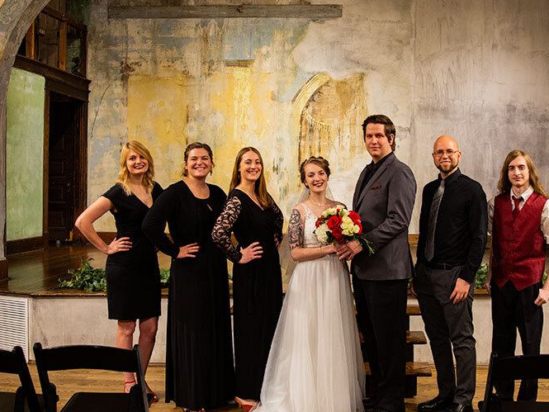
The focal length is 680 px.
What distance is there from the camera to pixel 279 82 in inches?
460

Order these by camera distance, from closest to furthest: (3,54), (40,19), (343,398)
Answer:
(343,398)
(3,54)
(40,19)

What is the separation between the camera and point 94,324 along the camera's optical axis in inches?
233

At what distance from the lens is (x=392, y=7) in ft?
37.7

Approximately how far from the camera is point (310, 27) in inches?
457

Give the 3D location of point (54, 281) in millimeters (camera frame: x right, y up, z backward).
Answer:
(-2279, -779, -7299)

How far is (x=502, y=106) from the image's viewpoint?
451 inches

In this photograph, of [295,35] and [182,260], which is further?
[295,35]

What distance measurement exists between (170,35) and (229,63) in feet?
3.77

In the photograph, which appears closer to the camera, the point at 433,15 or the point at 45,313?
the point at 45,313

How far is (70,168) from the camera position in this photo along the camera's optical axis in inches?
477

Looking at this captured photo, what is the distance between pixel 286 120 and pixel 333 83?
3.42ft

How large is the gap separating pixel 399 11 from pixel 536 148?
3.34m

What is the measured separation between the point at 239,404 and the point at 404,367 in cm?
111

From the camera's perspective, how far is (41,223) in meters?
11.3

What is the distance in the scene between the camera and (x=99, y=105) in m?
12.1

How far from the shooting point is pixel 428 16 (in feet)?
37.6

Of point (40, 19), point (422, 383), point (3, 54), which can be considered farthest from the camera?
point (40, 19)

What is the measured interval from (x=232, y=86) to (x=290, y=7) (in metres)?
1.66

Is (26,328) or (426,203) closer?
(426,203)

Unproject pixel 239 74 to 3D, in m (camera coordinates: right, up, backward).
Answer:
(-0.60, 2.26, -11.75)

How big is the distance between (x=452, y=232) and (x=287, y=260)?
1918 mm

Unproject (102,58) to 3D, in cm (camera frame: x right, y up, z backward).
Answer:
(-298, 258, -1202)
